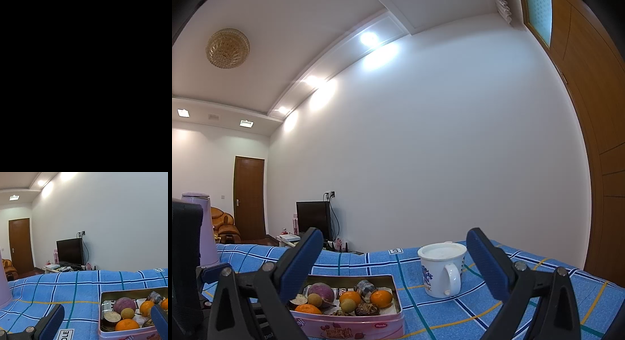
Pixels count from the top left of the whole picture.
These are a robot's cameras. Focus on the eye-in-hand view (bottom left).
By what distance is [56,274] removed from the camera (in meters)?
0.445

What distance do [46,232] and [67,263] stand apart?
1436 millimetres

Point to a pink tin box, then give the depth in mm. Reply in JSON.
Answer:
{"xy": [143, 339], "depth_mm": 134}

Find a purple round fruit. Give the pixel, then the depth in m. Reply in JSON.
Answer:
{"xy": [124, 305], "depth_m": 0.217}

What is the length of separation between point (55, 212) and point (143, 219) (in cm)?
210.1

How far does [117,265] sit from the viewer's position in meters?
1.526

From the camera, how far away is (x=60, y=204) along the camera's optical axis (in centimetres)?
243.2

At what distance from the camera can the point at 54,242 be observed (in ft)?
9.281

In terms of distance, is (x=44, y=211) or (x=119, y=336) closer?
(x=119, y=336)

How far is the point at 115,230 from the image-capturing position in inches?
58.20

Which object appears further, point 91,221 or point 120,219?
point 91,221

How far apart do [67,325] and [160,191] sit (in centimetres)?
141.7

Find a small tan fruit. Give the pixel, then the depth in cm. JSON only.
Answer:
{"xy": [127, 313], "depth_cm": 19.8}

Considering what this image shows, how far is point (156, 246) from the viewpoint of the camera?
42.60 inches

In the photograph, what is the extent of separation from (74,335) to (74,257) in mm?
1842

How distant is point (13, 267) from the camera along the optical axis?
3137 millimetres

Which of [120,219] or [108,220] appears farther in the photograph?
[108,220]

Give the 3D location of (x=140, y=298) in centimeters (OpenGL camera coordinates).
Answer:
(15.5, -11.5, -27.8)

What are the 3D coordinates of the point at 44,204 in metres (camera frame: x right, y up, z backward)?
(-1.268, 1.584, -3.151)

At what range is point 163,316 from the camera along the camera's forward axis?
0.067 metres
